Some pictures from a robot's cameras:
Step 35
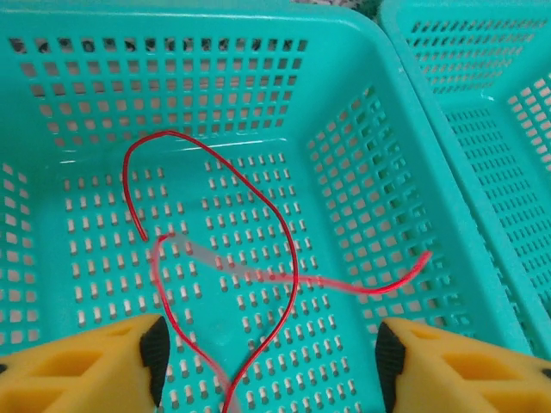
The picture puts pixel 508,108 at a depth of 378 mm.
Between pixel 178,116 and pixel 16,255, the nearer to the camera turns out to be pixel 16,255.
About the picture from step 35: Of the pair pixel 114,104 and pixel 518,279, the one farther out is pixel 114,104.
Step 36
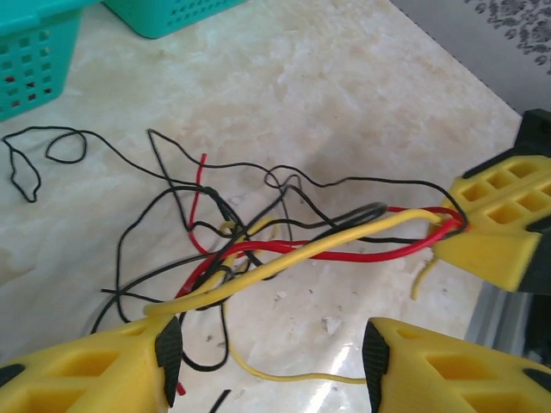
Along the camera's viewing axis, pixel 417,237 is 311 mm out.
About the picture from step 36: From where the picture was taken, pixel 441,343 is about 74 mm away.
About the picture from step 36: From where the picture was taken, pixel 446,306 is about 288 mm away.
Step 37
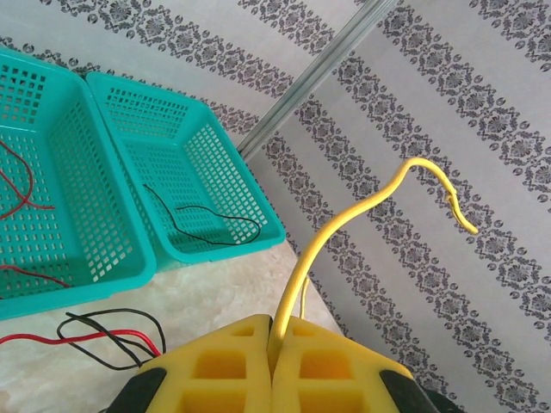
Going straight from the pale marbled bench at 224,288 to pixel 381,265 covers 369 mm.
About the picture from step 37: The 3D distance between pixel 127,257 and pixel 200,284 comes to 178 mm.
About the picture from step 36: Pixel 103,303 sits 199 mm from the camera.
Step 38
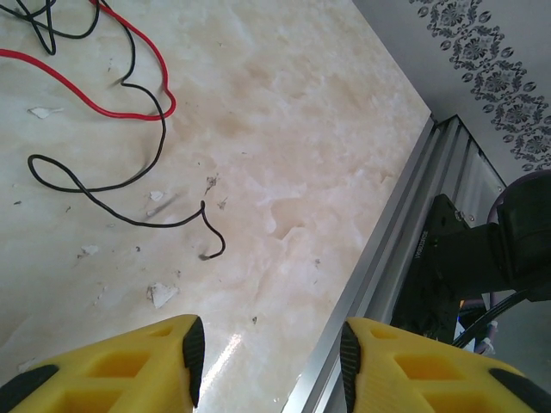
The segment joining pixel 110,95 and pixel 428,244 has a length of 307 mm.
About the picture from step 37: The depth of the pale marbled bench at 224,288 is 578 mm.
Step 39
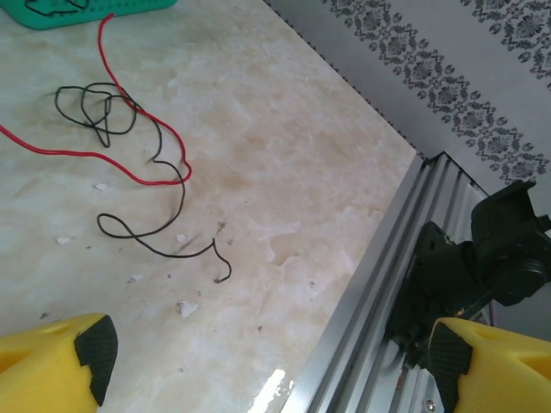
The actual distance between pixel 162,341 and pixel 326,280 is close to 163 mm.
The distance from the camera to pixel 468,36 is 506 mm.
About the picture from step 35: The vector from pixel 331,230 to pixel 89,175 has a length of 179 mm.
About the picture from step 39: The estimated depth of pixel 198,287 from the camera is 260 mm.
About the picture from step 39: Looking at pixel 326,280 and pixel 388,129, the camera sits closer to pixel 326,280.
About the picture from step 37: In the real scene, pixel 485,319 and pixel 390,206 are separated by 280 mm, point to point.
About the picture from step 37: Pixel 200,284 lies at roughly 549 mm from the camera.
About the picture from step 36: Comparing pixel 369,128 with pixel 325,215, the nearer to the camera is pixel 325,215.
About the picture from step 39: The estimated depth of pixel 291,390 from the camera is 255 mm.
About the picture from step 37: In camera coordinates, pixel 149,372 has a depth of 63 mm.
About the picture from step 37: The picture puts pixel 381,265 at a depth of 751 mm.
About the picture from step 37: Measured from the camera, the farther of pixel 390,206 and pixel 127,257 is pixel 390,206.
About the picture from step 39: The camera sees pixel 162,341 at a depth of 229 mm.
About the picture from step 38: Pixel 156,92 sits 224 mm from the camera.
